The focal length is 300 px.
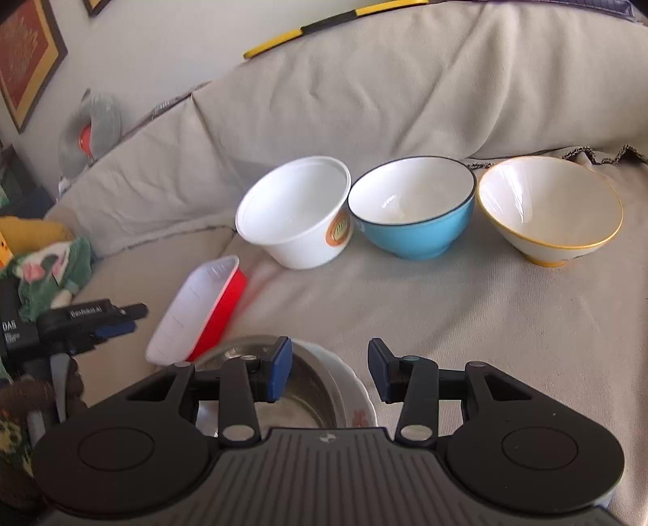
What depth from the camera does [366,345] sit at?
0.870 ft

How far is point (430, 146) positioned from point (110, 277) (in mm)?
805

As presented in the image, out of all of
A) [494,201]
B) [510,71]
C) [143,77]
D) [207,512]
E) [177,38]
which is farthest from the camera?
[143,77]

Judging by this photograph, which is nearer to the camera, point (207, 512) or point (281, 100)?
point (207, 512)

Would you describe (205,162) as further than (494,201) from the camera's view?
Yes

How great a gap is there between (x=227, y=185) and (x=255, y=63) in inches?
10.56

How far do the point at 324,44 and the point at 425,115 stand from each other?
19.7cm

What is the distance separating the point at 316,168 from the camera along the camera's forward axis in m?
0.37

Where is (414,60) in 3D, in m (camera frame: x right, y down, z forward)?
(0.132, -0.318, 0.361)

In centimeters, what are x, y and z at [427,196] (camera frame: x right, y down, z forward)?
(11.5, -8.6, 32.6)

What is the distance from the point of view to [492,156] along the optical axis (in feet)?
1.36

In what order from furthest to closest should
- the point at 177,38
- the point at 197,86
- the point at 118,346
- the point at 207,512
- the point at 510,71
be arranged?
the point at 177,38 → the point at 197,86 → the point at 118,346 → the point at 510,71 → the point at 207,512

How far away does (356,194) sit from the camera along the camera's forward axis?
32.7cm

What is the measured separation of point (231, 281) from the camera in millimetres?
363

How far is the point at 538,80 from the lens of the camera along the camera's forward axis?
30.9cm

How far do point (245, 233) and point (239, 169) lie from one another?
11.46 inches

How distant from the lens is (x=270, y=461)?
46 millimetres

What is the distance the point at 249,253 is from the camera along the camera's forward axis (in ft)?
1.54

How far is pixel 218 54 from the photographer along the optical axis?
598 millimetres

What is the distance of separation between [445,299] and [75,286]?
918mm

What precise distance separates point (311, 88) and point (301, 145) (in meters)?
0.10

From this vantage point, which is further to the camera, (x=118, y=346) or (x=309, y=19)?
(x=309, y=19)

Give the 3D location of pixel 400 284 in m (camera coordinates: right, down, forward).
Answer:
(0.074, 0.014, 0.302)
